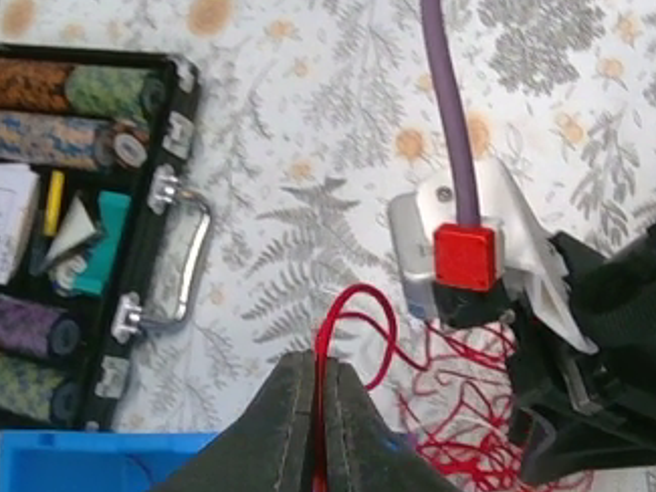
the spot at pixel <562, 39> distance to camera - 51.7 cm
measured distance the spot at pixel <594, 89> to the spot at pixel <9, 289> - 44.9 cm
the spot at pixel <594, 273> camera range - 30.3 cm
